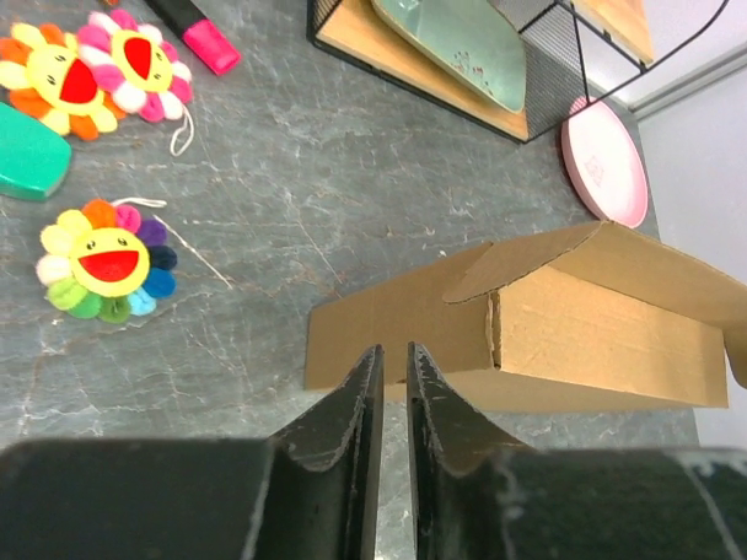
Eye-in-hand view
Along the image's horizontal axis, which side of the box at (582, 318) do the jaws fall on? left
Is the pink marker at (194, 30) positioned on the right or on the left of the box at (582, 318), as seen in the image? left
With respect to the picture, does the box at (582, 318) head down or up to reach the pink marker at (194, 30)? up
